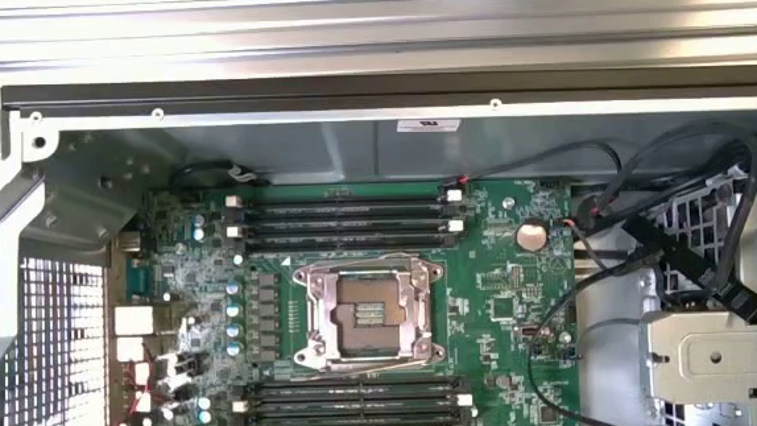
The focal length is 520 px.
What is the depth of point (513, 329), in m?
0.355
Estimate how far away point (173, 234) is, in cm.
35.9
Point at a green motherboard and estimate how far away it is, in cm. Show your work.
Position in the image: (240, 293)
Edges: (194, 380), (574, 350)
Span in pixels = √((574 − 194)² + (380 − 350)²) = 381 px
True span ≈ 26.0 cm
Depth = focal length × true span ÷ span in pixels = 520 × 26.0 ÷ 381 = 35.5 cm
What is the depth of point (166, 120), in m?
0.210
